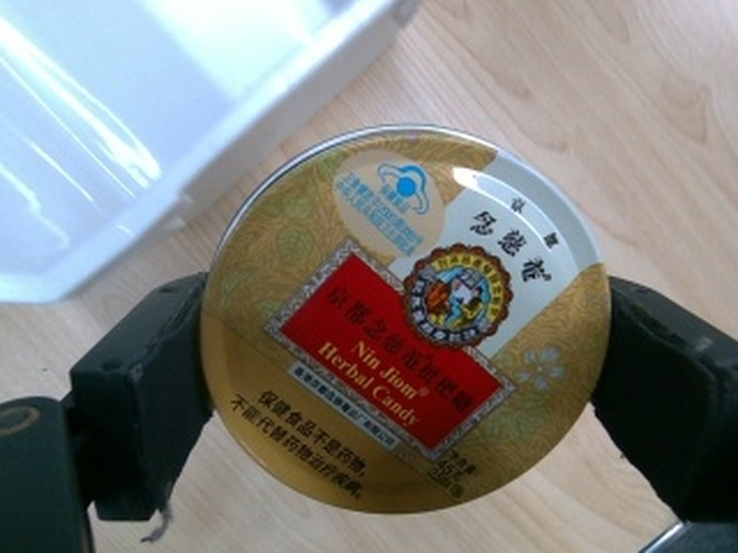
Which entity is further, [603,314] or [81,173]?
[81,173]

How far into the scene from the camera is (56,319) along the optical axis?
0.237m

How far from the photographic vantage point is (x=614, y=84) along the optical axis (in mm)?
256

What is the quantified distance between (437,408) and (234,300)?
3.4cm

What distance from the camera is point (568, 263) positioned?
0.071 m

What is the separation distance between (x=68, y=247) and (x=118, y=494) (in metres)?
0.203

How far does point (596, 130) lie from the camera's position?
0.258 metres

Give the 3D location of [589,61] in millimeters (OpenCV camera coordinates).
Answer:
(110, -108, 253)

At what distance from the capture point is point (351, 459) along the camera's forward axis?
7.8 centimetres

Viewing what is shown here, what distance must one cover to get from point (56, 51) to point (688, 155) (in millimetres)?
314

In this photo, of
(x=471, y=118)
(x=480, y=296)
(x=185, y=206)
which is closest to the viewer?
(x=480, y=296)

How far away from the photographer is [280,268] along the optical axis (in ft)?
0.225

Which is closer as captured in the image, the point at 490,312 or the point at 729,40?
the point at 490,312

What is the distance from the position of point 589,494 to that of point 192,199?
0.863ft

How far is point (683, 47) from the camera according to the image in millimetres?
258

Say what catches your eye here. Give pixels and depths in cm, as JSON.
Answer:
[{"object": "round gold candy tin", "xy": [404, 316], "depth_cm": 7.2}]

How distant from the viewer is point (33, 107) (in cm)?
22.3

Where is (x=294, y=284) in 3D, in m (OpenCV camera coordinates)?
(-0.010, 0.001, 0.069)
